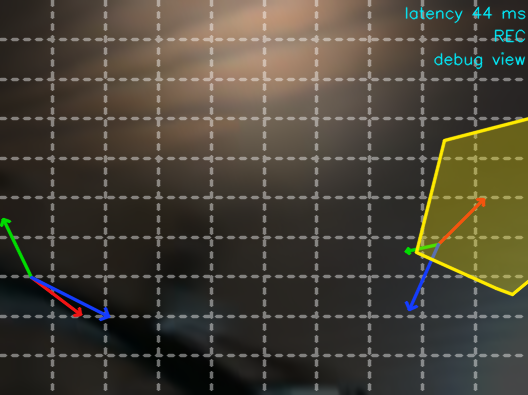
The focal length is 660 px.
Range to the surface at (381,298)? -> Roughly 21.4 cm from the viewpoint.
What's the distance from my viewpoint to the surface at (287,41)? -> It's roughly 21.3 cm from the lens.
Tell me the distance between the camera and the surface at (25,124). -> Roughly 28.9 cm.
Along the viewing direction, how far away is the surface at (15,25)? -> I'd say 27.9 cm.
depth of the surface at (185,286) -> The depth is 25.9 cm.
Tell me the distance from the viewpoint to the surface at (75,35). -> The surface at (75,35) sits about 26.2 cm away.
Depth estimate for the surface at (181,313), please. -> Looks like 26.3 cm.
